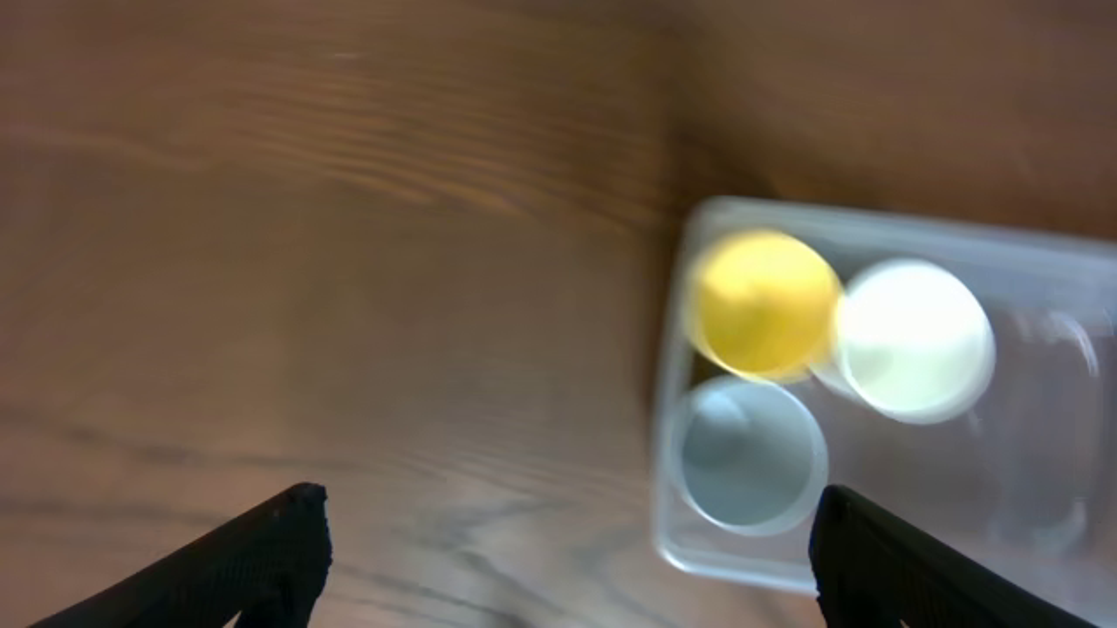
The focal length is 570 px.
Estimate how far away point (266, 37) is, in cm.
39.4
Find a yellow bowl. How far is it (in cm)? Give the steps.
Location: (765, 286)
Opposite edges: (744, 375), (778, 232)
Size in pixels = √((778 − 744)² + (375 − 232)²) = 147 px
Real size ≈ 7.3 cm
Distance = focal length × real size ÷ size in pixels = 570 × 7.3 ÷ 147 = 28.3 cm
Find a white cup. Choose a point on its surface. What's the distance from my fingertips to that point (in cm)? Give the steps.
Where the fingertips would meet: pixel (556, 518), depth ≈ 9.5 cm
White cup: pixel (913, 330), depth ≈ 28.4 cm
Forward = object depth − fingertip depth = 28.4 − 9.5 = 18.9 cm
Right of the fingertips ≈ 17.8 cm
Down from the fingertips ≈ -2.7 cm
Distance = √(forward² + right² + down²) = √(18.9² + 17.8² + (-2.7)²) = 26.1 cm
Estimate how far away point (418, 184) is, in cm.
38.6
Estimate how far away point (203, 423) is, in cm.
37.6
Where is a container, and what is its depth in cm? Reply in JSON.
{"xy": [995, 477], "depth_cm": 37.2}
